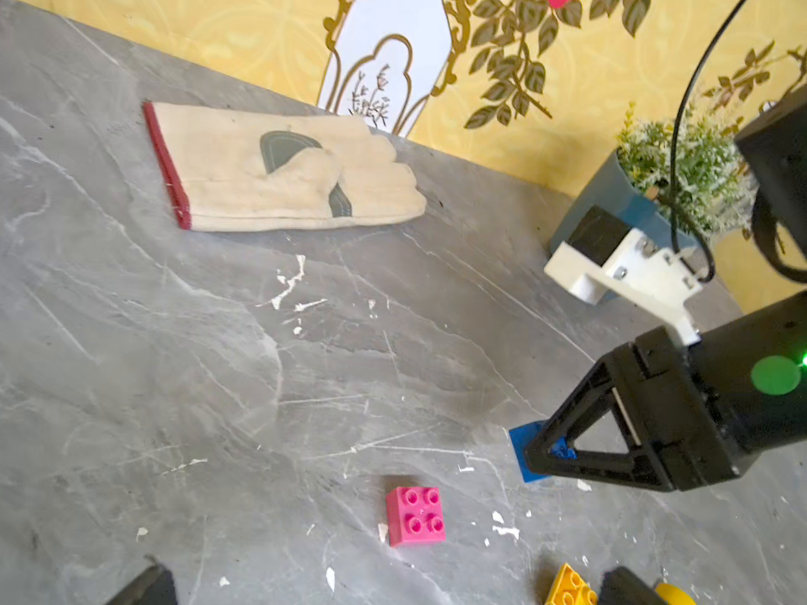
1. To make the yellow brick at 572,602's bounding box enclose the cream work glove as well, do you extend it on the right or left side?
Left
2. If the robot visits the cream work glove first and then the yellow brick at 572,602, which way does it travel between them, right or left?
Right
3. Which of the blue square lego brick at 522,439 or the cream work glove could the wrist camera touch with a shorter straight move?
The blue square lego brick
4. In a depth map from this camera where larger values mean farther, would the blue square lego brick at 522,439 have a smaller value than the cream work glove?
Yes
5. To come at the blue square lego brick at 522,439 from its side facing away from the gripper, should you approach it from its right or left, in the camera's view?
Right
